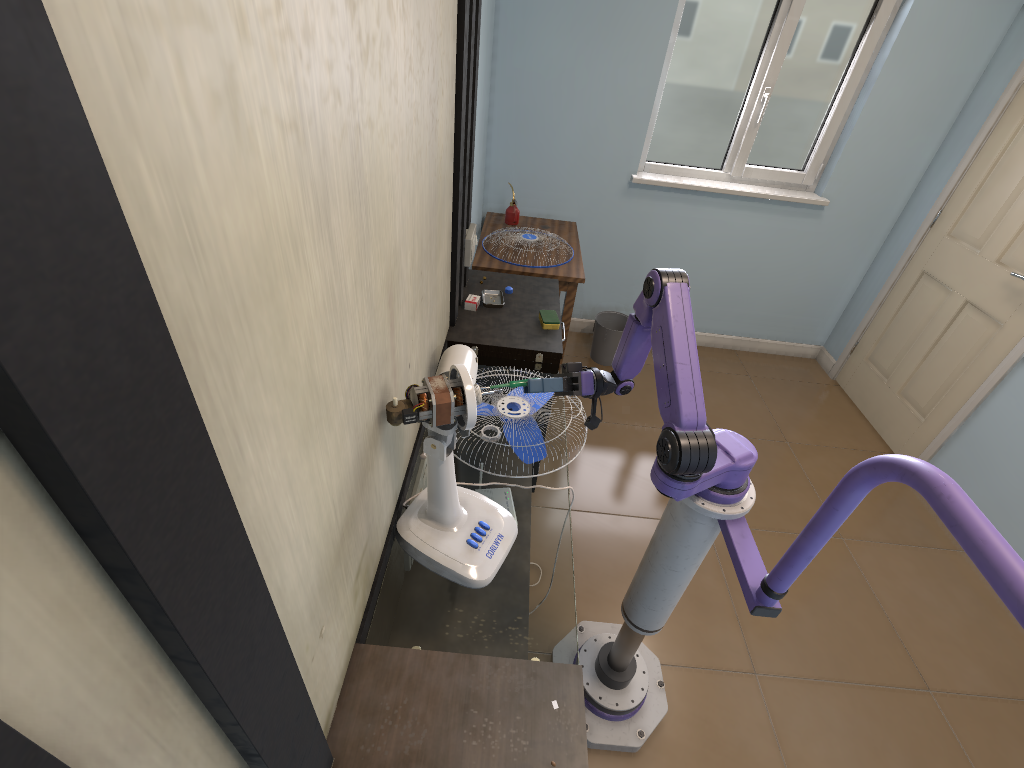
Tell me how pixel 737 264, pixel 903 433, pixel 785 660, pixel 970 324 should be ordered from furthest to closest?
pixel 737 264, pixel 903 433, pixel 970 324, pixel 785 660

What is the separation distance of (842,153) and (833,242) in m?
0.503

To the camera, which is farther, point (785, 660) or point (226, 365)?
point (785, 660)

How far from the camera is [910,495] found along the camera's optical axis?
2.378 m

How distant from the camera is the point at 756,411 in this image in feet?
9.163

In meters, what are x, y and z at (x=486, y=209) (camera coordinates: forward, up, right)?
(2.843, 1.023, -0.149)

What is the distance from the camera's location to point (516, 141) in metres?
2.615

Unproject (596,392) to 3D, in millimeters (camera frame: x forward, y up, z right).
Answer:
(1041, -18, 181)

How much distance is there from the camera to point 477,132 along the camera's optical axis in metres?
2.115

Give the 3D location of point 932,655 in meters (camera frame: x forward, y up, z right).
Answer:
(1.746, -0.977, 1.513)

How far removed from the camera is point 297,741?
56.8 centimetres

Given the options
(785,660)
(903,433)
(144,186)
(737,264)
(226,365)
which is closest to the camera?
(144,186)

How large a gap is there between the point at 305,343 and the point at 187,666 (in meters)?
0.297

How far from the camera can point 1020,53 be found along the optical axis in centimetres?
216.2

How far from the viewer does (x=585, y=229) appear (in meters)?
2.885

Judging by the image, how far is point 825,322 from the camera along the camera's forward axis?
3.178 metres

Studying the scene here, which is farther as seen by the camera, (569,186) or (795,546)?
(569,186)

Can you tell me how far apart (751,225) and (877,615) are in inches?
80.76

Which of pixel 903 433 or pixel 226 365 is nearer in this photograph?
pixel 226 365

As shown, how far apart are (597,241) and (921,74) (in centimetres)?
170.1

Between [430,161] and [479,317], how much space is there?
79.5 cm

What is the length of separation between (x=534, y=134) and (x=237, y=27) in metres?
2.516

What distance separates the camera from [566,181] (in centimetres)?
272.7
